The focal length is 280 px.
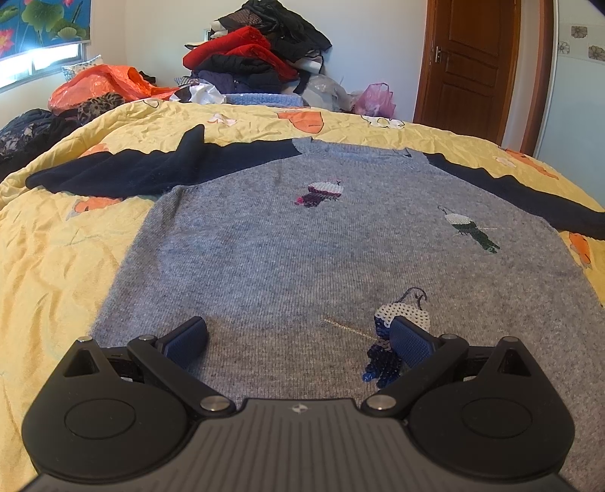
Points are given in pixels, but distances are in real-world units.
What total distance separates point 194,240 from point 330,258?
95 mm

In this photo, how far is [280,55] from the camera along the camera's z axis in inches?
54.27

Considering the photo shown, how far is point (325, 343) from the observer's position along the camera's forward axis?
13.3cm

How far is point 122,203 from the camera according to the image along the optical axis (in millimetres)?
235

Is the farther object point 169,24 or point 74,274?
point 169,24

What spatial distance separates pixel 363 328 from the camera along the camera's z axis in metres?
0.141

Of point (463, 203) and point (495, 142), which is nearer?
point (463, 203)

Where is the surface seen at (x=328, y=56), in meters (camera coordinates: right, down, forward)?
(0.231, -1.512, 1.802)

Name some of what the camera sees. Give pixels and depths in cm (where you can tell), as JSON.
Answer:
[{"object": "bed", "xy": [49, 265]}, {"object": "grey sweater", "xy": [303, 261], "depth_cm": 18.1}]

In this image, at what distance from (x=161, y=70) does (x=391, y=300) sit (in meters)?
2.748

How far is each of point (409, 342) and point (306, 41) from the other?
6.821 ft

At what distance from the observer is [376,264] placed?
0.597ft

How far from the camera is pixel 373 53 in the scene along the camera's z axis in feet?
5.716

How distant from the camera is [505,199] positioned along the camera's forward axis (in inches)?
11.49

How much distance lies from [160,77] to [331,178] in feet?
8.494

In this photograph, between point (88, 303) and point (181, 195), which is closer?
point (88, 303)

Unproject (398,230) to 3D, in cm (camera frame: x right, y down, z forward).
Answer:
(8.1, -1.8, 21.9)

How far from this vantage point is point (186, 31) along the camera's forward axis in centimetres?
171.1
